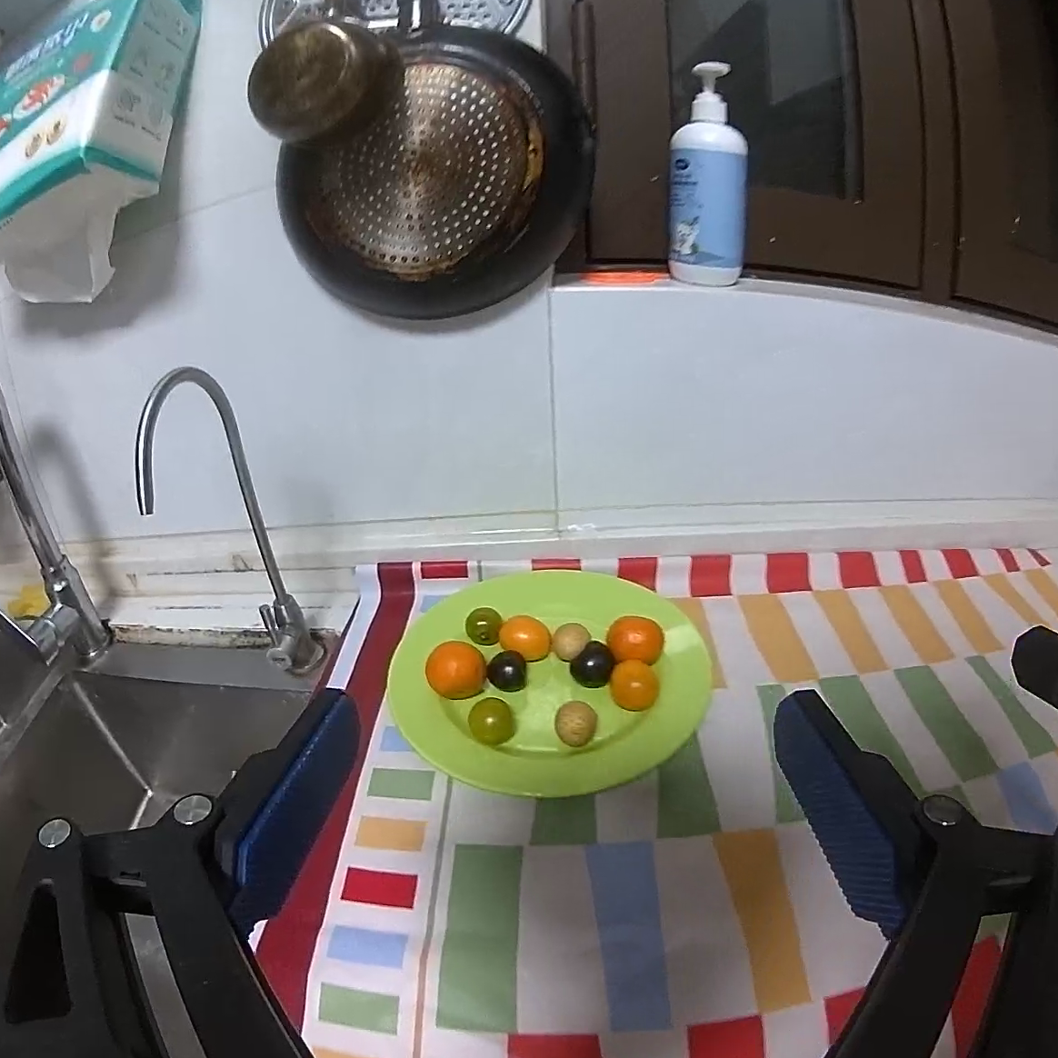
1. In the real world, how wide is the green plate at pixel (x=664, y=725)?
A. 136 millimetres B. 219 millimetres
B. 219 millimetres
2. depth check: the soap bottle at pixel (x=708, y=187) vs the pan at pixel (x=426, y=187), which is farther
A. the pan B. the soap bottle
B. the soap bottle
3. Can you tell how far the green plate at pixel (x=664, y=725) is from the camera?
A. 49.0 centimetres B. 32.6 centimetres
B. 32.6 centimetres
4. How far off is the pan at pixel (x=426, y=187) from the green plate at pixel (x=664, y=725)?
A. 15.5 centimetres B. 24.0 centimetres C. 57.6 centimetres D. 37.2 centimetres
D. 37.2 centimetres
